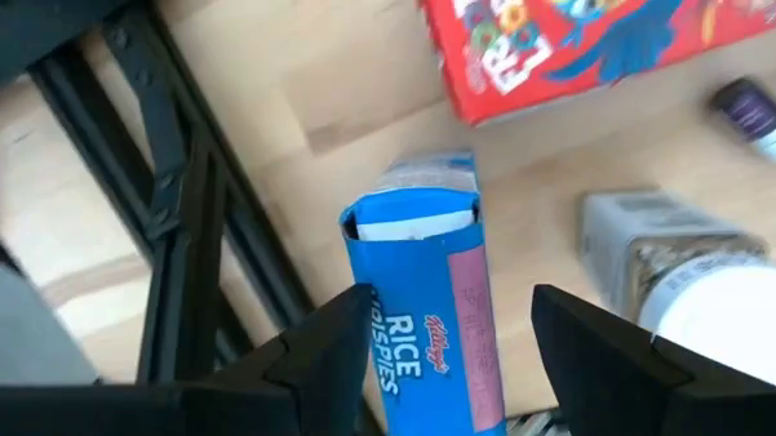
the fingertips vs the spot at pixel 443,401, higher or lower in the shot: Higher
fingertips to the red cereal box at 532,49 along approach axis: 9 centimeters
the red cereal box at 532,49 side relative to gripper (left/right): Right
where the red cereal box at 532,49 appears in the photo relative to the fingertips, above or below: Above
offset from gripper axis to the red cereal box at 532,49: 4 centimeters to the right and 7 centimeters up
